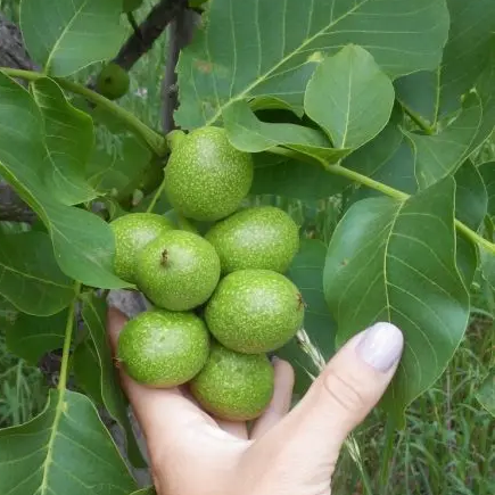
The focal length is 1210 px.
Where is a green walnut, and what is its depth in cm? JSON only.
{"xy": [255, 311], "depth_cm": 50.4}
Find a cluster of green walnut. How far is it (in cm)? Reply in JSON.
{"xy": [209, 281], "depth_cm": 51.6}
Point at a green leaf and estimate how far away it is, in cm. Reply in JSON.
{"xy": [402, 282], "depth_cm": 48.4}
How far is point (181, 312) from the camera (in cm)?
53.2
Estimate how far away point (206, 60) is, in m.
0.559
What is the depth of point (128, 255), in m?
0.528
